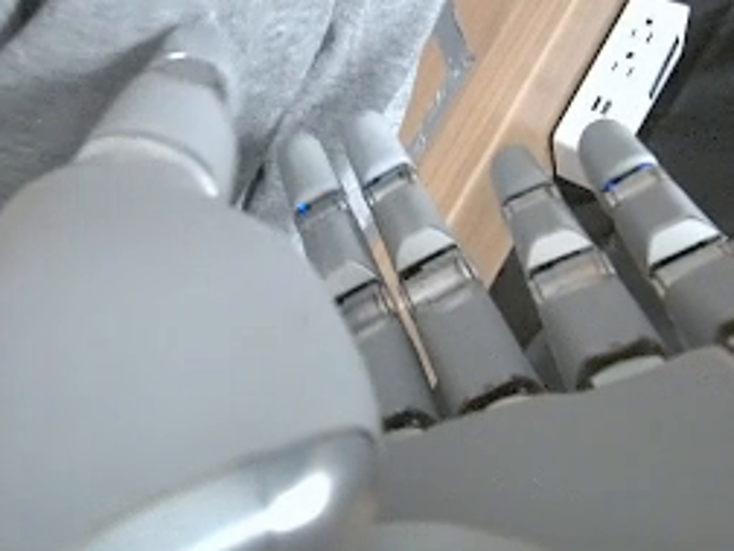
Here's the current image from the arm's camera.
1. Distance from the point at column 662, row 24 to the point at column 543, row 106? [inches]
~5.3 inches.
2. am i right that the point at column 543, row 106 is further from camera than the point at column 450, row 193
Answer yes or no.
Yes.
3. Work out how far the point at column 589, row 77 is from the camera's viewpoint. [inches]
~21.2 inches.
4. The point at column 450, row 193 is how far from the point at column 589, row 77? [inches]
~8.0 inches.
